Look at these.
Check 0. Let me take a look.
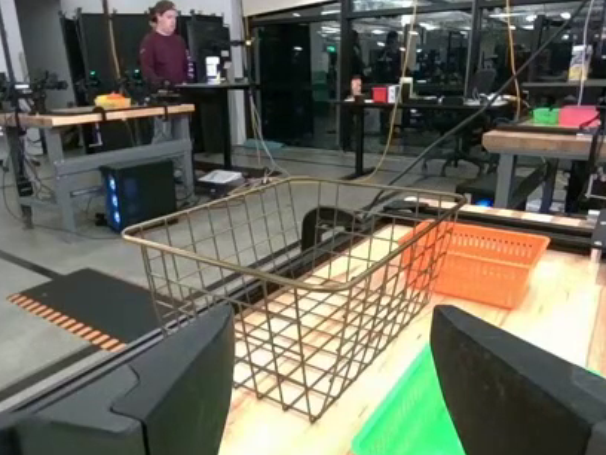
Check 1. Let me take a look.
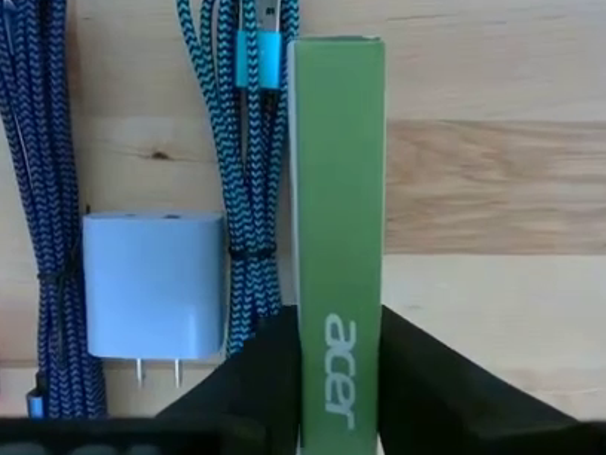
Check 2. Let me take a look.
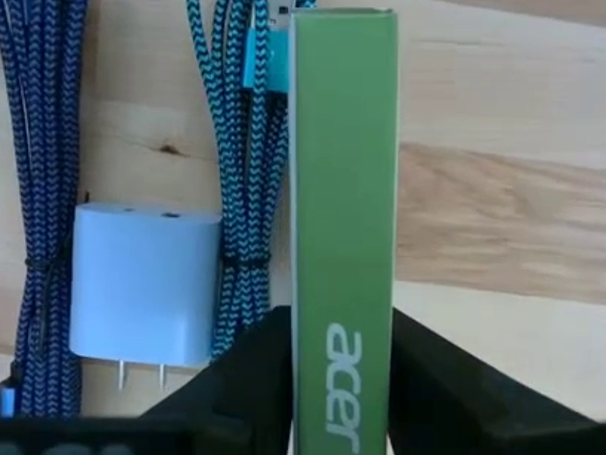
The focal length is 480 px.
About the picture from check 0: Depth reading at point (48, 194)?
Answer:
11.7 feet or so.
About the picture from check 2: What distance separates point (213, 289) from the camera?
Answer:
About 0.5 feet from the camera.
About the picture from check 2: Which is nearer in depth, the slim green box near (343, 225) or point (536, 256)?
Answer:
It's the slim green box near (343, 225).
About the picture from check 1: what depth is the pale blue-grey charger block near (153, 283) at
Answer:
Close to 0.5 feet.
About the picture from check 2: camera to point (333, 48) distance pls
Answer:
0.2 feet from the camera.
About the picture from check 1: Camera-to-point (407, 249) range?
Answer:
About 0.6 feet.
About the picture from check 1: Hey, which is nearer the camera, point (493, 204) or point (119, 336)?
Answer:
Point (119, 336), I think.
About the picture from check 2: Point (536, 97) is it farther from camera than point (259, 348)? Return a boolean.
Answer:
True
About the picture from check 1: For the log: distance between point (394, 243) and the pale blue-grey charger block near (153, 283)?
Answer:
Around 0.3 feet.
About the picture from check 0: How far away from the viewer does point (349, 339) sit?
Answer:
Approximately 1.4 feet.
